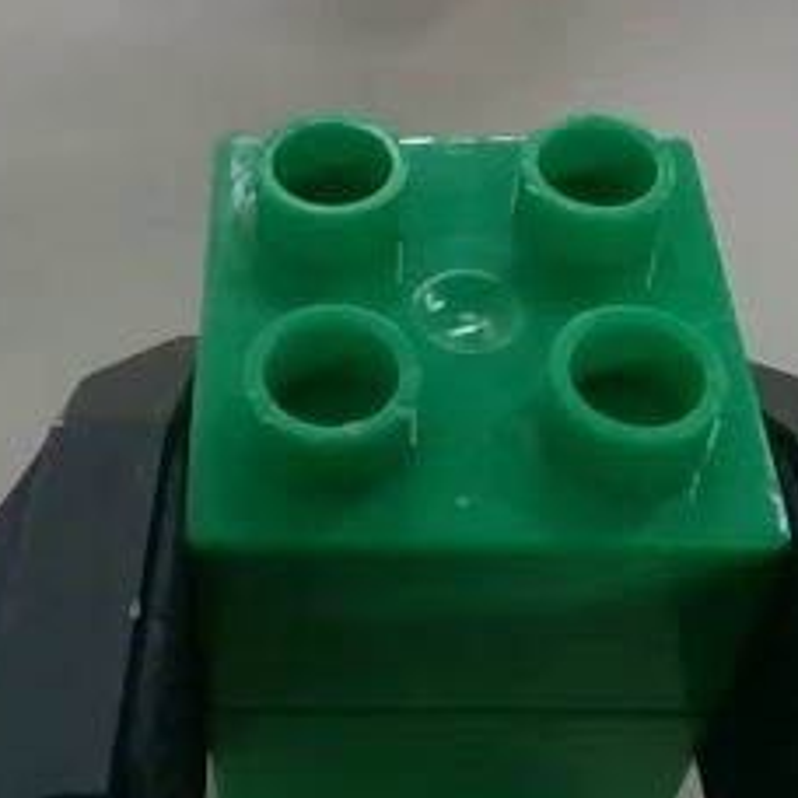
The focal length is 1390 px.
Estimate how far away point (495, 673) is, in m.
0.078
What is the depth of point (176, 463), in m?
0.076
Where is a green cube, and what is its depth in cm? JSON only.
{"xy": [488, 488], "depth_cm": 7.1}
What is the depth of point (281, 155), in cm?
8.2
